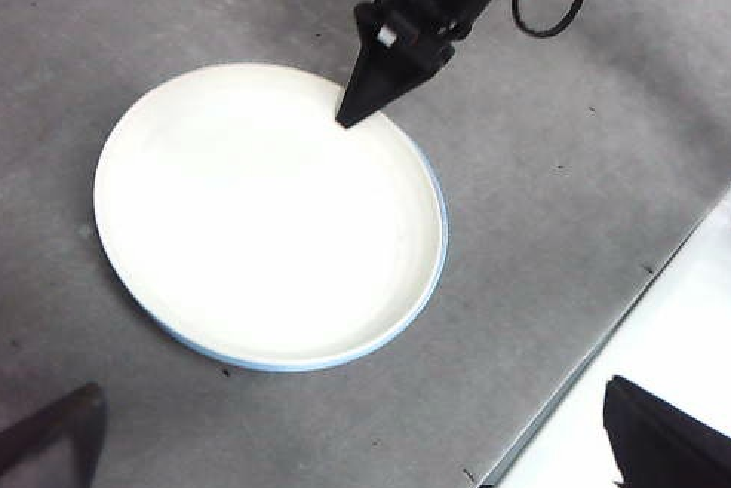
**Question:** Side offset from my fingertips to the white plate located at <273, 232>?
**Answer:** Best guess: 5.6 cm left.

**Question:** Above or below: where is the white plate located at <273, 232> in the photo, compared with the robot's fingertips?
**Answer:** In the photo, the white plate located at <273, 232> is above the robot's fingertips.

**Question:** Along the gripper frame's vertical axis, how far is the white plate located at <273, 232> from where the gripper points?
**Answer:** It's 7.8 cm down.

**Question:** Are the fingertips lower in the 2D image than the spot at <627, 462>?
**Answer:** No.

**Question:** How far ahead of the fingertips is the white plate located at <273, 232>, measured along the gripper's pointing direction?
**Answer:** Approx. 30.2 cm.

